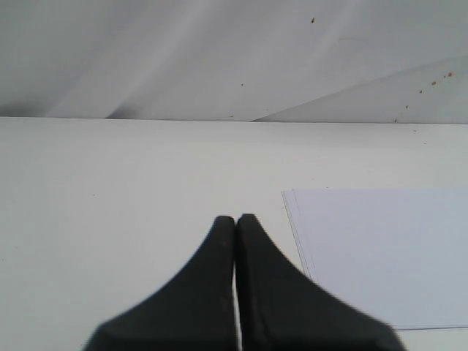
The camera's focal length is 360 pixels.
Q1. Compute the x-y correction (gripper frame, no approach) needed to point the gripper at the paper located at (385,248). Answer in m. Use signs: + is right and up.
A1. 0.171, -0.166

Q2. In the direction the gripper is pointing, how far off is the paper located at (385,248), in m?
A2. 0.247

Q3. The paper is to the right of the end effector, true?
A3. Yep

